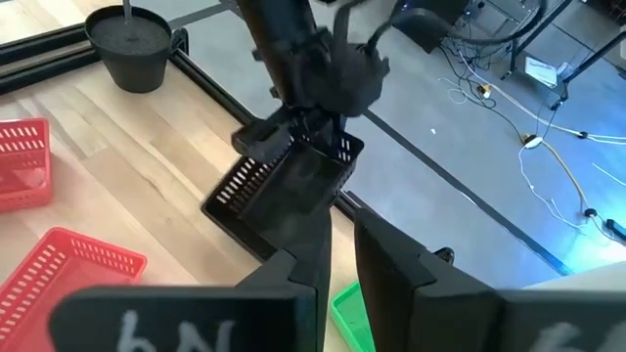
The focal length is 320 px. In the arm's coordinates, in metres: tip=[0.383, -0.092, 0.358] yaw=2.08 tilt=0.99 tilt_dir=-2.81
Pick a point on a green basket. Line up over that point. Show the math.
Green basket: pixel (348, 313)
Going straight down, the gripper lands at: (245, 350)
Gap right in the image: about 0.136 m
Gap up in the image: about 0.049 m
Image right, in the arm's axes = (cos(yaw), sin(yaw)) = (cos(2.08), sin(2.08)) = (-0.487, 0.873)
Image up, in the arm's axes = (-sin(yaw), cos(yaw)) = (-0.873, -0.487)
Move = gap right * image right + gap up * image up = 0.136 * (-0.487, 0.873) + 0.049 * (-0.873, -0.487) = (-0.109, 0.095) m
Target = tip + move = (0.383, -0.092) + (-0.109, 0.095) = (0.274, 0.003) m
Distance to move = sqrt((-0.109)^2 + 0.095^2) = 0.145 m
Lined up before moving (within 0.02 m)? 0.145 >= 0.02, so no
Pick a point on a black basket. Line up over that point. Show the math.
Black basket: pixel (227, 208)
Going straight down, the gripper lands at: (245, 350)
Gap right in the image: about -0.050 m
Gap up in the image: about 0.165 m
Image right, in the arm's axes = (cos(yaw), sin(yaw)) = (cos(2.08), sin(2.08)) = (-0.487, 0.873)
Image up, in the arm's axes = (-sin(yaw), cos(yaw)) = (-0.873, -0.487)
Move = gap right * image right + gap up * image up = -0.050 * (-0.487, 0.873) + 0.165 * (-0.873, -0.487) = (-0.120, -0.124) m
Target = tip + move = (0.383, -0.092) + (-0.120, -0.124) = (0.263, -0.216) m
Distance to move = sqrt((-0.120)^2 + (-0.124)^2) = 0.173 m
Lined up before moving (within 0.02 m)? 0.173 >= 0.02, so no
